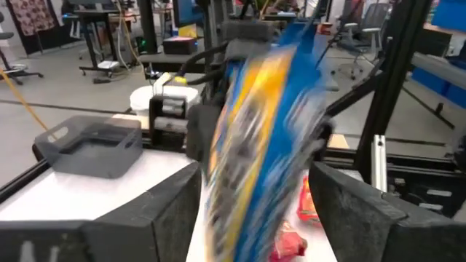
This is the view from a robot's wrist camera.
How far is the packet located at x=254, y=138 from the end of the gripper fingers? Roughly 1.7 centimeters.
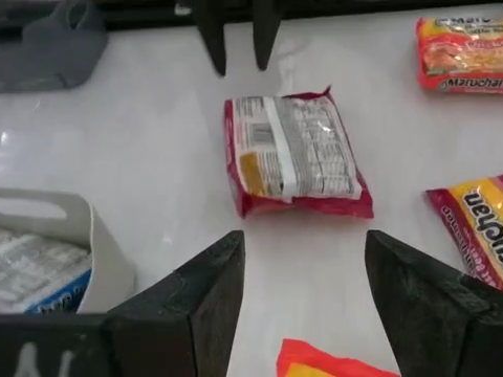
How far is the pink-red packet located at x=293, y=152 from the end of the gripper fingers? Roughly 16.5 centimeters.
